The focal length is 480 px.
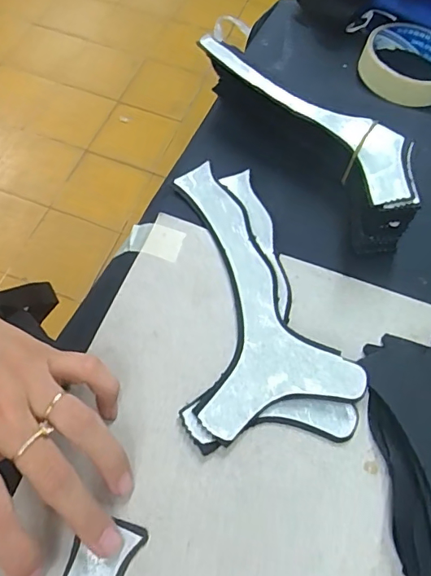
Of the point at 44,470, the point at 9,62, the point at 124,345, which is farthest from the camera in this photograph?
the point at 9,62

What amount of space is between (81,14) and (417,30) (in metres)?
1.37

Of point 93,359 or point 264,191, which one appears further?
point 264,191

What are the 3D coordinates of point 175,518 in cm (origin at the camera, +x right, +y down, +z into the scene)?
(-2.1, 11.8, 26.0)

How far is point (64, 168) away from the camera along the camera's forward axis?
48.95 inches

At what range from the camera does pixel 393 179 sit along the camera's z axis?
0.30 meters

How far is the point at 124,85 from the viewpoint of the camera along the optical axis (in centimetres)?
137.5

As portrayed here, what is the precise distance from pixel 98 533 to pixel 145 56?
1.43 m

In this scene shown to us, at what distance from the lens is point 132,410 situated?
0.28 m

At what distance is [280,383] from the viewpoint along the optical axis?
11.14 inches

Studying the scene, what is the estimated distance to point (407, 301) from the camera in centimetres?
31.2

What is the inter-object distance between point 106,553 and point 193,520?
45 millimetres

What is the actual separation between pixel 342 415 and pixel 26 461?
0.549 feet

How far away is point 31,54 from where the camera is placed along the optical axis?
1432 millimetres

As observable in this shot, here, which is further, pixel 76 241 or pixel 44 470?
pixel 76 241

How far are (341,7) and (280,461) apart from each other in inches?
15.16

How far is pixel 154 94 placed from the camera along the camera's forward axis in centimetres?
134.9

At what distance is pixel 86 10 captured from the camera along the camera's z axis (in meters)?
1.47

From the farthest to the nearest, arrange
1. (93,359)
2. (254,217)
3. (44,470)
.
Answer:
(254,217)
(93,359)
(44,470)

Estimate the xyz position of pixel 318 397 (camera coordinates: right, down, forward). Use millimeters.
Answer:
(58, 61, 281)

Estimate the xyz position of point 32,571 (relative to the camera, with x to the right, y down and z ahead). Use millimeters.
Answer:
(-82, 125, 226)

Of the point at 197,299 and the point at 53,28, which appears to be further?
the point at 53,28

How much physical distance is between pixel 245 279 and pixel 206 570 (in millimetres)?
159
